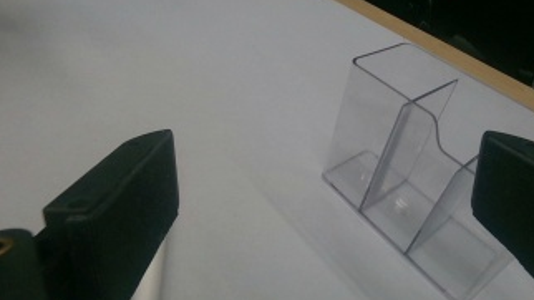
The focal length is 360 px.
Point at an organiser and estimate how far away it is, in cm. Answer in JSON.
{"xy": [418, 111], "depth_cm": 18.8}
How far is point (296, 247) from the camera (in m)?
0.229
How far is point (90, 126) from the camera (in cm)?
28.4
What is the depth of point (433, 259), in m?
0.218
